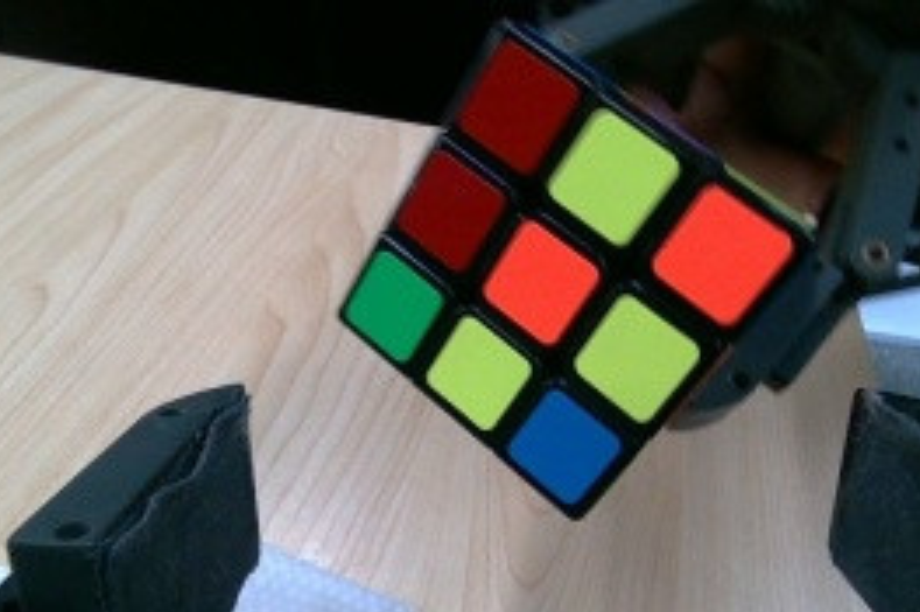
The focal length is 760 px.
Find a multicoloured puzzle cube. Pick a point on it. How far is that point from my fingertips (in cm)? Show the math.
Where the fingertips would meet: at (535, 432), depth ≈ 11.2 cm
Multicoloured puzzle cube: at (578, 260), depth ≈ 12.0 cm
Forward = object depth - fingertip depth = 12.0 - 11.2 = 0.8 cm
Right of the fingertips ≈ 0.8 cm
Down from the fingertips ≈ -2.7 cm
Straight-line distance = sqrt(forward^2 + right^2 + down^2) = sqrt(0.8^2 + 0.8^2 + (-2.7)^2) = 2.9 cm
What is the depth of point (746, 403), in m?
0.303
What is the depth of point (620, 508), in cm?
25.9
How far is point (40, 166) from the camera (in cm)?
39.1
